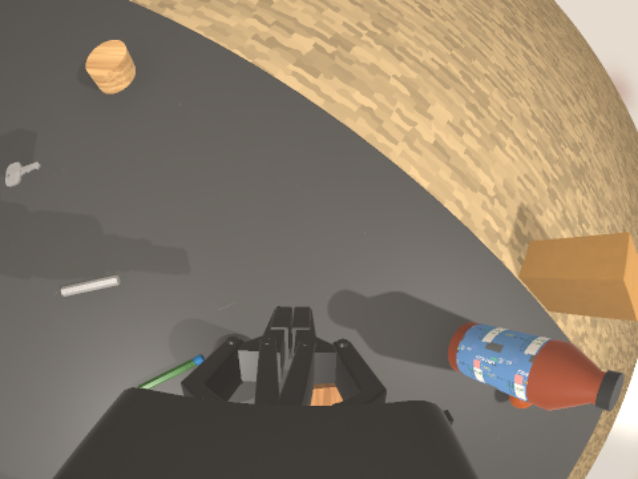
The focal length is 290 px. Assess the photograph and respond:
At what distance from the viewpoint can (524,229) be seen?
1252 mm

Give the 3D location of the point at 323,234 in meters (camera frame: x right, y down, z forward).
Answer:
(0.004, -0.004, 0.259)

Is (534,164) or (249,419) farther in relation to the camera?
(534,164)

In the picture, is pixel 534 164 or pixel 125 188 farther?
pixel 534 164

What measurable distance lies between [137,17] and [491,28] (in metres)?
2.109

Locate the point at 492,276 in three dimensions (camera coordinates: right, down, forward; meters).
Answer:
(0.208, 0.044, 0.310)

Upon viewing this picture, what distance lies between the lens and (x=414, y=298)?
0.915ft

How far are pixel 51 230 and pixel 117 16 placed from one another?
252 millimetres

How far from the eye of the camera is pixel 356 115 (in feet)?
3.421

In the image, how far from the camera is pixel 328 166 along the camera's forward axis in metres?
0.265

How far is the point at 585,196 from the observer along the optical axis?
1.500 m

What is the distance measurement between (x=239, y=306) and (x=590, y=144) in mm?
2838

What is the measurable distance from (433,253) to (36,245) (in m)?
0.398

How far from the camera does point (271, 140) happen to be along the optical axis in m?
0.253

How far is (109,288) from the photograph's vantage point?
20.8cm

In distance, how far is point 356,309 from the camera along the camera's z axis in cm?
26.3

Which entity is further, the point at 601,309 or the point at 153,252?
the point at 601,309
